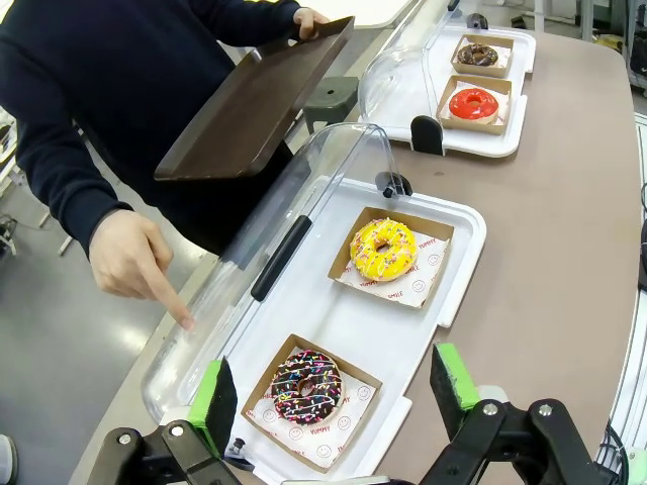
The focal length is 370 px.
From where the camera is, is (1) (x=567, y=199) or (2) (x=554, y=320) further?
(1) (x=567, y=199)

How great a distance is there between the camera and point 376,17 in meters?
1.004

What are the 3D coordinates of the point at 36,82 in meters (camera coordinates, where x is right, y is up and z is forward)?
(-0.443, 0.256, 0.400)

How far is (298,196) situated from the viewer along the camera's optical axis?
0.395 metres

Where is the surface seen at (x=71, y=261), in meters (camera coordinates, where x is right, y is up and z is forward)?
(-1.955, -0.109, 2.382)

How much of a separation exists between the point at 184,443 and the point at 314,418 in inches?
13.96

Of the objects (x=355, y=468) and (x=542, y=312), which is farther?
(x=542, y=312)

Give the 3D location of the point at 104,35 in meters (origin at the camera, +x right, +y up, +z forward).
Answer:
(-0.347, 0.337, 0.439)

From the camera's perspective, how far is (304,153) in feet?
1.445

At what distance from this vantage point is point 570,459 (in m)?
0.064

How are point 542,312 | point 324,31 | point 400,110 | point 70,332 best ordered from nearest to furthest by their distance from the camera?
1. point 542,312
2. point 324,31
3. point 400,110
4. point 70,332

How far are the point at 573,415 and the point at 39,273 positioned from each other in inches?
138.11

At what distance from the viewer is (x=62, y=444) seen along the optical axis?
1.565 metres

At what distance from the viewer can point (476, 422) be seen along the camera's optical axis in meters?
0.084

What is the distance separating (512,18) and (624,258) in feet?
9.046

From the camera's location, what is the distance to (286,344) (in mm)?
470

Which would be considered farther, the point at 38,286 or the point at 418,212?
the point at 38,286

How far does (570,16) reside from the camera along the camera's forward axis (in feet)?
6.724

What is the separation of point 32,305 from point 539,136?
132.78 inches

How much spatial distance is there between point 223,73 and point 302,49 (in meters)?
0.171

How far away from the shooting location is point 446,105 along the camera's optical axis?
0.631 m

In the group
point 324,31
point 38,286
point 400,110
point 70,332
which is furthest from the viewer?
point 38,286

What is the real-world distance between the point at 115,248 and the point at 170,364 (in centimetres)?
13.3
